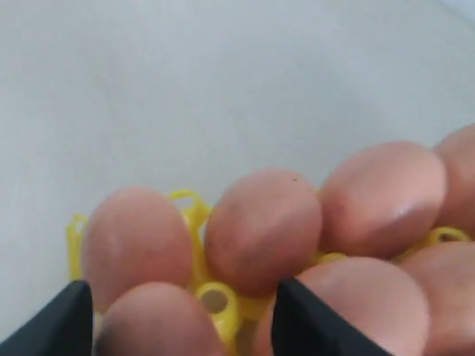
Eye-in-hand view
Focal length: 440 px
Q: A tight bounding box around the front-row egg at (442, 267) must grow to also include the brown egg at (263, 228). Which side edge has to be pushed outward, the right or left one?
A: left
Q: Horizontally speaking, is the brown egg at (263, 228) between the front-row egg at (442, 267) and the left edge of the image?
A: yes
